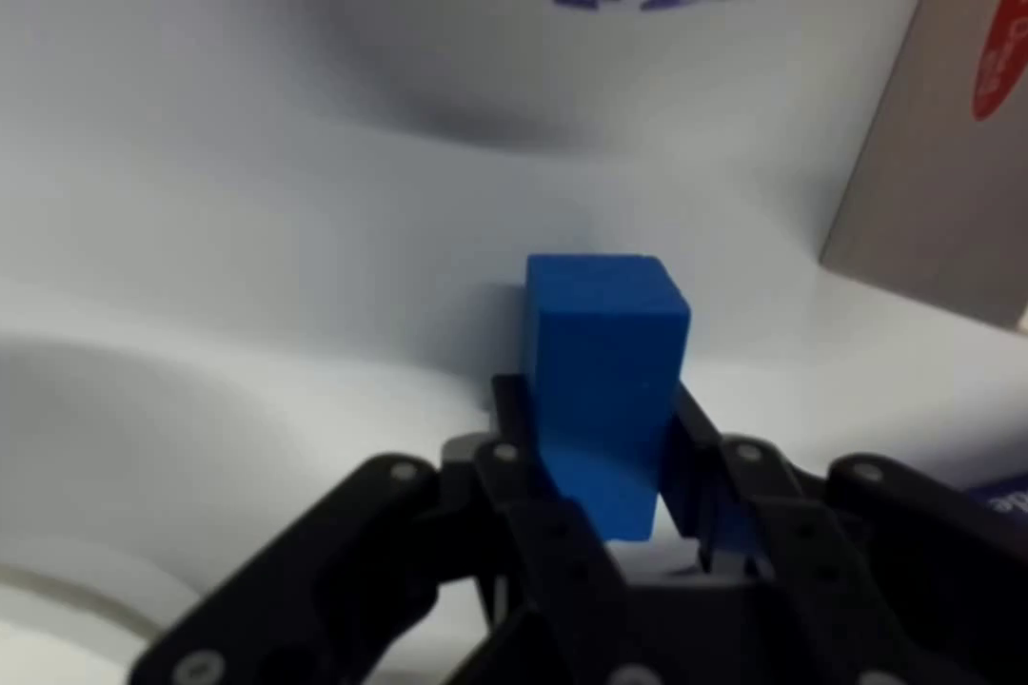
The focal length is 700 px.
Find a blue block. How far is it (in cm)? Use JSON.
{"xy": [609, 366], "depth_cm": 14.4}
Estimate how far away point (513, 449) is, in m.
0.127
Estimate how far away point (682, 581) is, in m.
0.097
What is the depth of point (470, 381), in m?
0.188
